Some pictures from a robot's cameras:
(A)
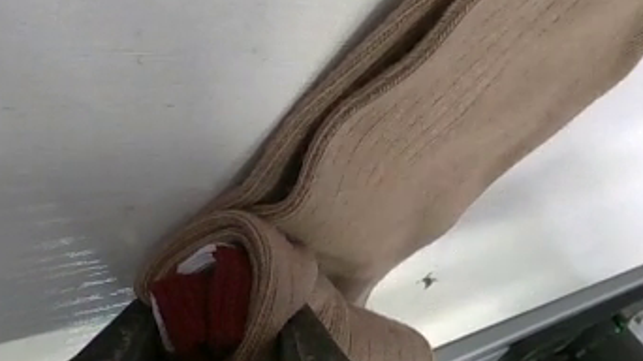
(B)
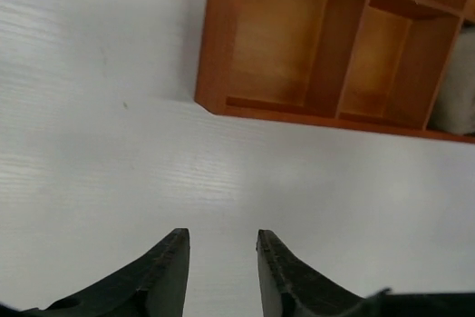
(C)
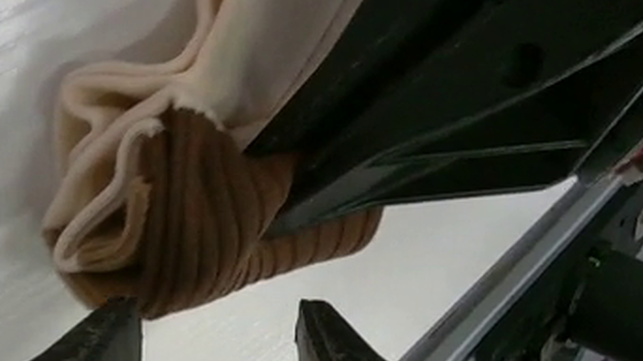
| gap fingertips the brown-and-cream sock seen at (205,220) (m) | 0.022 |
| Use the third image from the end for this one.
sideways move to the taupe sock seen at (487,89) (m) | 0.050 to the right |
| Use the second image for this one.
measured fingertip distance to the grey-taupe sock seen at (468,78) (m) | 0.245 |
